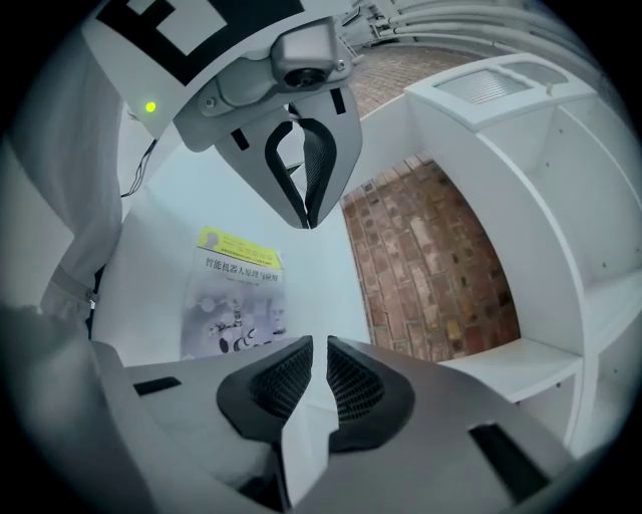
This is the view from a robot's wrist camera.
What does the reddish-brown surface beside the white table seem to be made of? Bricks
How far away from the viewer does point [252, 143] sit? 6.9 centimetres
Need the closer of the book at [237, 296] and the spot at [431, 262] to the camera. the book
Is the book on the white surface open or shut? Shut
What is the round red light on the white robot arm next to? The light on the arm is actually yellow-green, not red, and it's next to the grey gripper.
